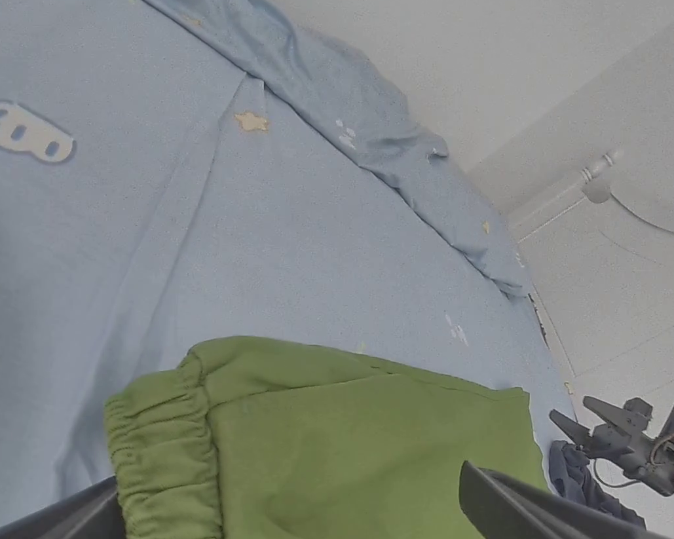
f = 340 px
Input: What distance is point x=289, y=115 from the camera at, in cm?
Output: roughly 37.1 centimetres
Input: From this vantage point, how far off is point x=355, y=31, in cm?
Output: roughly 120.4 centimetres
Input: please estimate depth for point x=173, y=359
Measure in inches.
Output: roughly 4.7 inches
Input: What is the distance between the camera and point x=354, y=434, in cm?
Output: roughly 12.8 centimetres
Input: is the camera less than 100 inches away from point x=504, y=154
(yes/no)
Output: yes
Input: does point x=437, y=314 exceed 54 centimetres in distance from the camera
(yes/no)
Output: no
